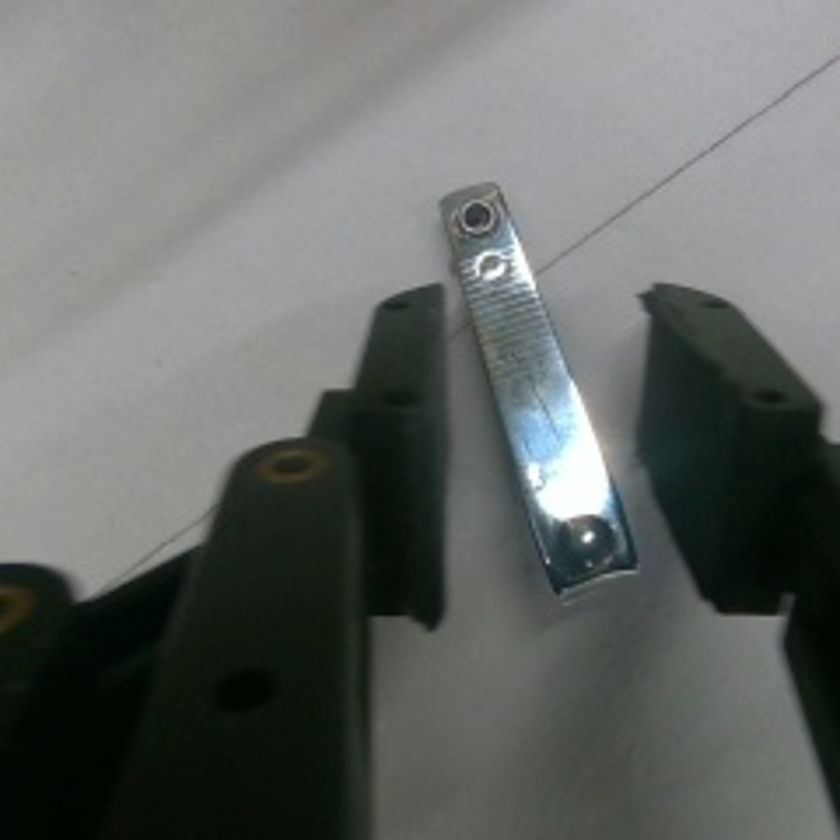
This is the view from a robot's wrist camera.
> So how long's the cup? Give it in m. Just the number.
No cup visible
